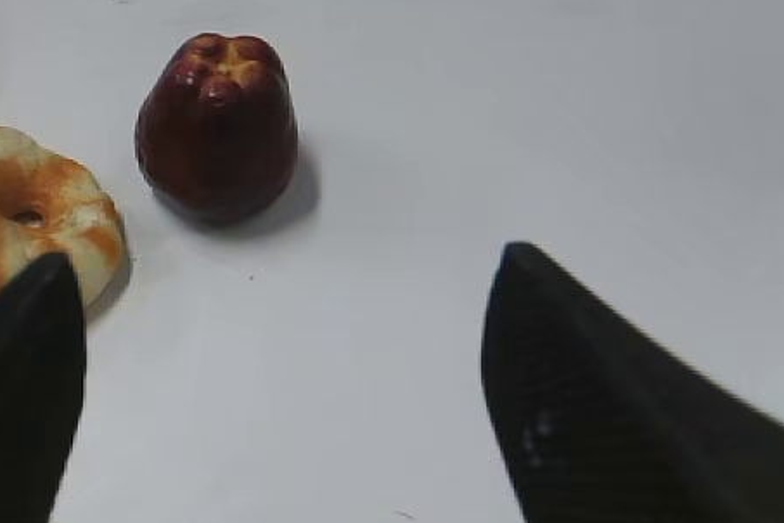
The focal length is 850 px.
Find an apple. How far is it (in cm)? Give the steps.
Location: (215, 123)
Opposite edges: (216, 33), (216, 222)
Span in the image = 222 - 33 = 189 px
Actual span: about 8.1 cm
Distance = focal length * actual span / span in the image = 850 * 8.1 / 189 = 36.4 cm
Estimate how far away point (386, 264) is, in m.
0.374
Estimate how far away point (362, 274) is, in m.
0.371
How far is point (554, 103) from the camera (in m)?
0.434
